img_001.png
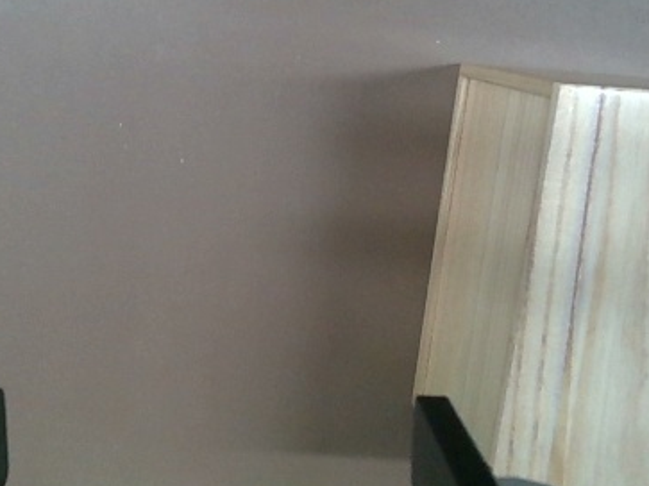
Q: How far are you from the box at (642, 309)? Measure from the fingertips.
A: 40.6 centimetres.
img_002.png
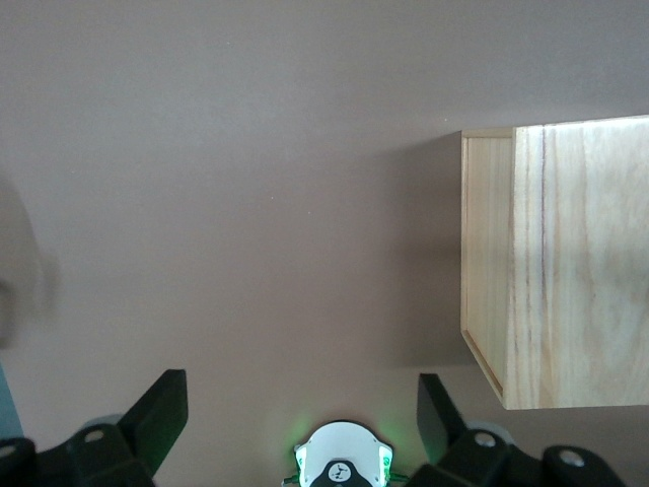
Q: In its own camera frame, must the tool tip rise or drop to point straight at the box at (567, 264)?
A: Up.
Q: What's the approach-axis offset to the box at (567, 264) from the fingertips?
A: 27.8 centimetres.
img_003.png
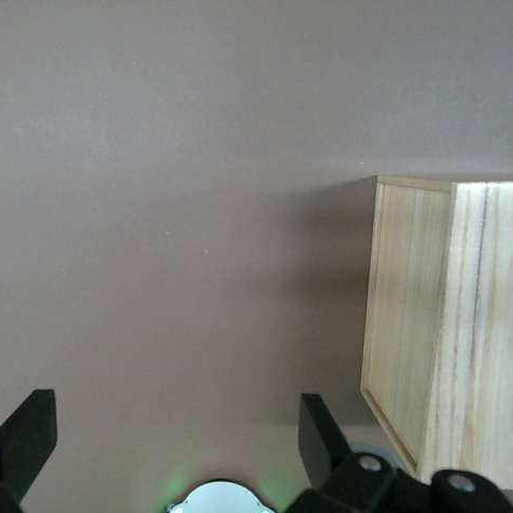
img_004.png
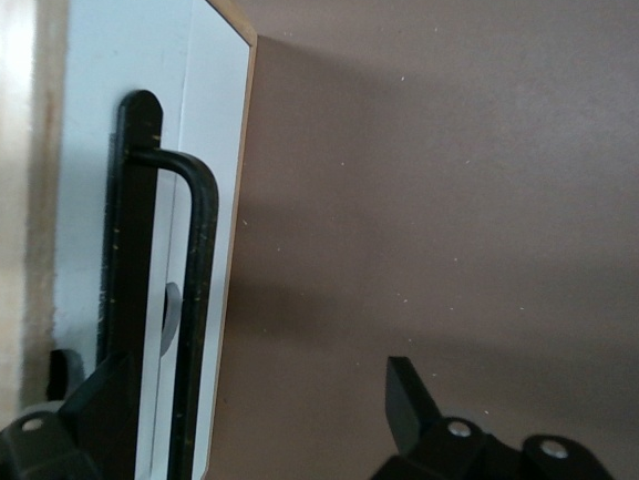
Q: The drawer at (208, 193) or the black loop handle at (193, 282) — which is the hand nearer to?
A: The black loop handle.
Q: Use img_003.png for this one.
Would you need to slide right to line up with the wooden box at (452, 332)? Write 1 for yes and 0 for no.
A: 1
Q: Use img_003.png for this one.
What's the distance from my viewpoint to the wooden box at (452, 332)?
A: 42.5 centimetres.
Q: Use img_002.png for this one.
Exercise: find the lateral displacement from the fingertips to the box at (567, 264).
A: Right 28.0 centimetres.
